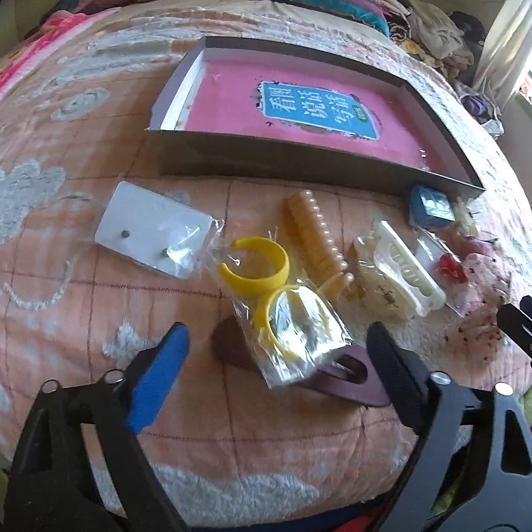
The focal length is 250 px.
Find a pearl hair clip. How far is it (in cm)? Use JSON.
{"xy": [317, 242], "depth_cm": 14.3}
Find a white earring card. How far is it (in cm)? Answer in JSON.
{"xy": [154, 229], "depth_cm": 12.9}
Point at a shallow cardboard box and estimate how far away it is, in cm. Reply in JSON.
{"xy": [297, 160], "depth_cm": 15.4}
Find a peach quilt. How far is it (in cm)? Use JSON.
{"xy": [72, 254], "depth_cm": 11.9}
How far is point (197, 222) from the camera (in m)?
0.14
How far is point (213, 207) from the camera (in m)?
0.15
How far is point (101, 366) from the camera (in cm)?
10.3
